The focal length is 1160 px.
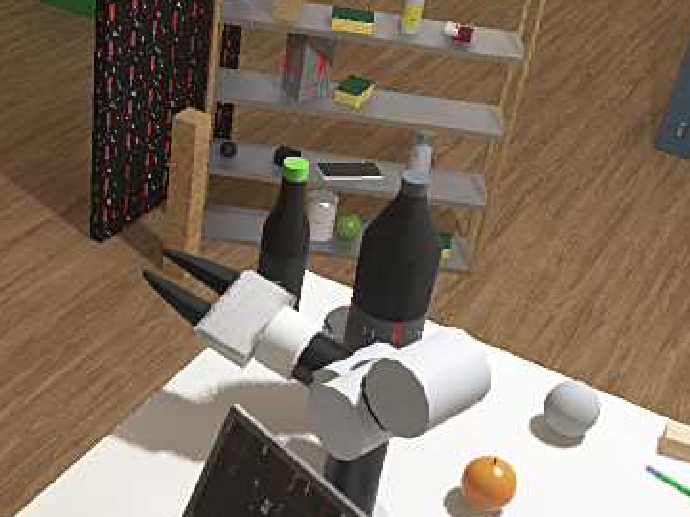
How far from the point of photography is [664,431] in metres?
1.424

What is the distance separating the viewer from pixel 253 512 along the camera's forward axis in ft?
3.328

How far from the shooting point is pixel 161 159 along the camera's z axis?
111.75 inches

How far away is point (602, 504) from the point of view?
51.54 inches

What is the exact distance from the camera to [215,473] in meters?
1.046
